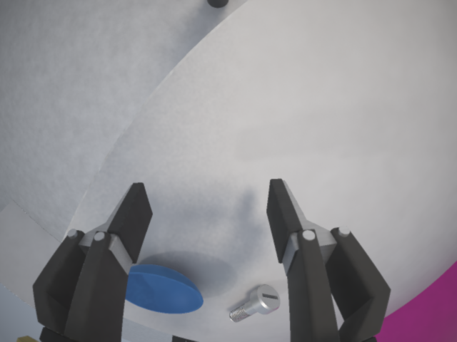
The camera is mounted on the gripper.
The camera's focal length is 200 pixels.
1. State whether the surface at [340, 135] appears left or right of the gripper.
right
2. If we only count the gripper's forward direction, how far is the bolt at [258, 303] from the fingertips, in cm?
0.9
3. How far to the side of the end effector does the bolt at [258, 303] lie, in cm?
4.6 right
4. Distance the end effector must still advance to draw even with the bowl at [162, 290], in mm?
32
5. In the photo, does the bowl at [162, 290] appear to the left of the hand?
Yep.
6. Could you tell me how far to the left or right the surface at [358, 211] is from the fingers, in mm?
145 right
